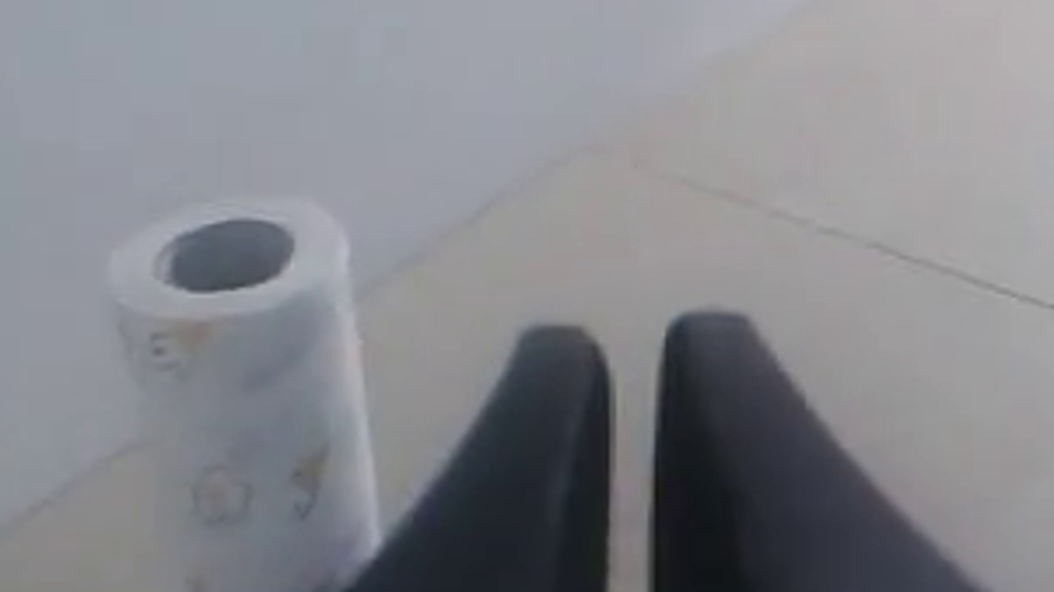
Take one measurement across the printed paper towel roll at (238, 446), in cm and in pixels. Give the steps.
Real size ≈ 7.1 cm
Edges: (161, 461), (364, 422)
Apparent size = √((364 - 161)² + (461 - 422)²) = 207 px
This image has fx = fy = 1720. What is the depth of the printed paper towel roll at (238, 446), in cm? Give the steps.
Depth = focal length × real size / apparent size = 1720 × 7.1 / 207 = 59.0 cm
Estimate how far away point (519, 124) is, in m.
1.071
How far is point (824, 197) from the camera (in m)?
1.071
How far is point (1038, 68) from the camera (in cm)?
121.4
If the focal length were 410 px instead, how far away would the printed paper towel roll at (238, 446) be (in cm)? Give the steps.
Depth = focal length × real size / apparent size = 410 × 7.1 / 207 = 14.1 cm
